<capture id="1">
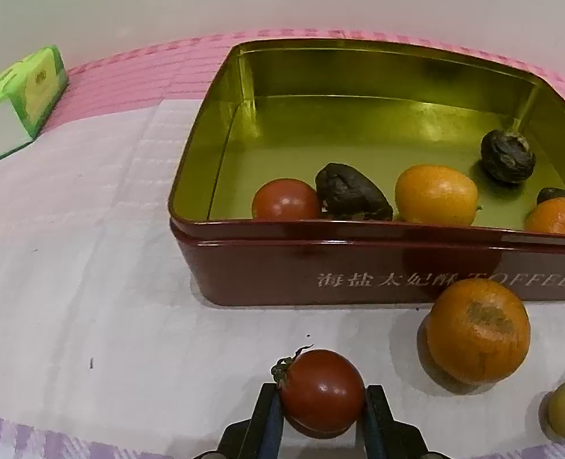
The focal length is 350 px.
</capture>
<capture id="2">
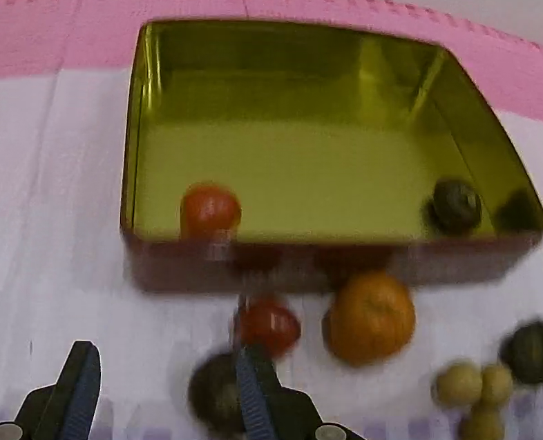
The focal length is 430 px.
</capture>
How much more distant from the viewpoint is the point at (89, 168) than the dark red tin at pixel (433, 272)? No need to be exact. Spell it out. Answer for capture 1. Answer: Four inches
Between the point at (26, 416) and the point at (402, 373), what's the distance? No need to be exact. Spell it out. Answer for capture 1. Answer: Seven inches
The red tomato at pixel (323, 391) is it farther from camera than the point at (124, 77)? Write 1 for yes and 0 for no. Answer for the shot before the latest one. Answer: 0
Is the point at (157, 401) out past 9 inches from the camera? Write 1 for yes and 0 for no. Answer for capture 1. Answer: 0
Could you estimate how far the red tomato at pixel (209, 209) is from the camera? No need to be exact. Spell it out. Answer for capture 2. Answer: Eight inches
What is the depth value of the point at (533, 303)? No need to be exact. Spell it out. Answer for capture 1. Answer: Five inches
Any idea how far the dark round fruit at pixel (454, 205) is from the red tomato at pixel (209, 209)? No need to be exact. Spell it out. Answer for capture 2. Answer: Six inches
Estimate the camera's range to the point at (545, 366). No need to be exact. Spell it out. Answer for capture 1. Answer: Five inches
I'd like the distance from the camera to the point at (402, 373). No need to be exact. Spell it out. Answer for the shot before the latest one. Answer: Five inches
